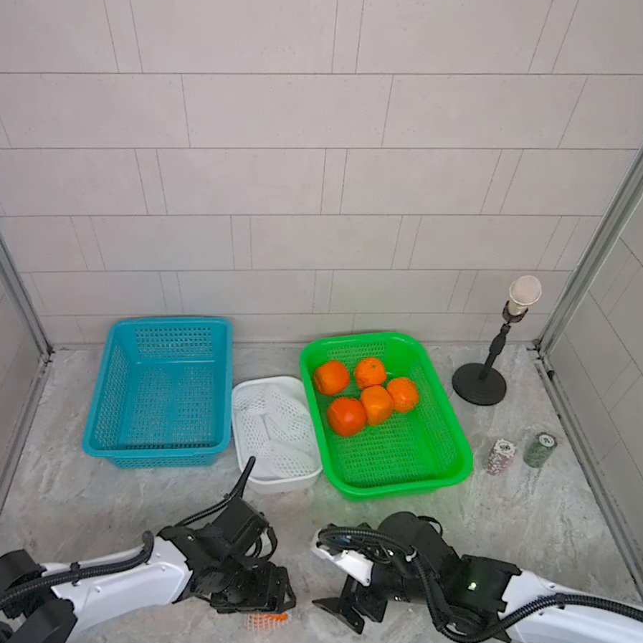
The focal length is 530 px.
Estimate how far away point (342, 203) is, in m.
0.997
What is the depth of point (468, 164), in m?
0.942
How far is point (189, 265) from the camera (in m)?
1.101
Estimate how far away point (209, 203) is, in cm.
99.2
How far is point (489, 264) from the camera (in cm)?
110.2
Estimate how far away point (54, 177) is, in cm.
96.3
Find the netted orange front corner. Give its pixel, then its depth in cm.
(403, 394), 105.7 cm
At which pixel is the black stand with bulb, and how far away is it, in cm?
(482, 385), 114.0 cm
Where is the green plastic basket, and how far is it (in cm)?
(386, 424), 107.6 cm
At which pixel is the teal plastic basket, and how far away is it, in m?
(162, 396), 1.125 m
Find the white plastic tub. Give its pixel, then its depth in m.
(273, 416), 1.004 m
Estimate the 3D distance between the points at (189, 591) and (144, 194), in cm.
71.1
